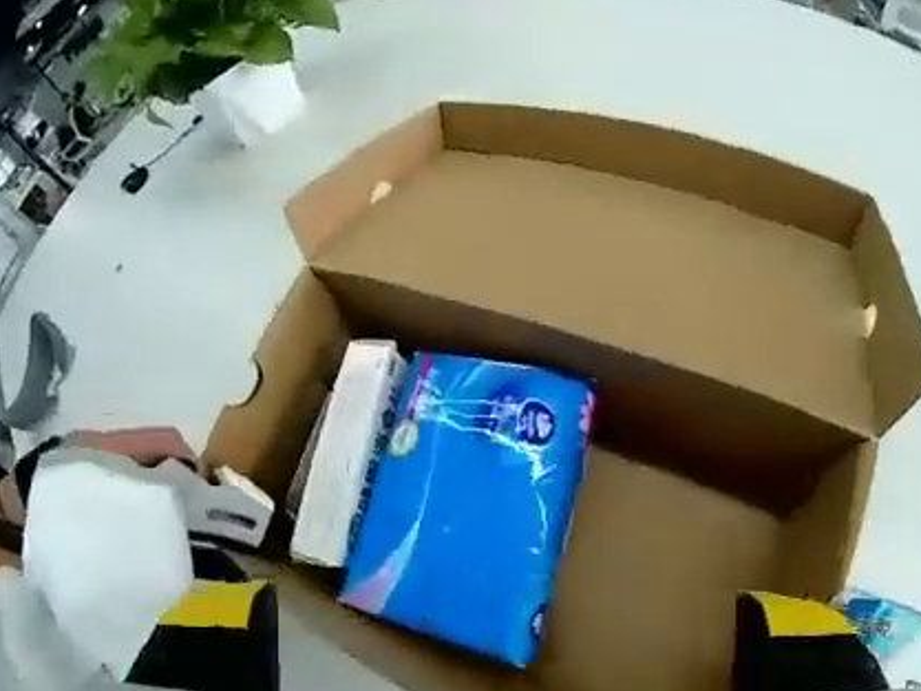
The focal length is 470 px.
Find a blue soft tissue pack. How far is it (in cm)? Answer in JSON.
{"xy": [458, 550], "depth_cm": 18.9}
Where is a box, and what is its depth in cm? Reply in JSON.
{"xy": [374, 369], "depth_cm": 23.0}
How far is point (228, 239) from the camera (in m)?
0.437
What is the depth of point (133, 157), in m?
0.736
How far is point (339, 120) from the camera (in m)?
0.481
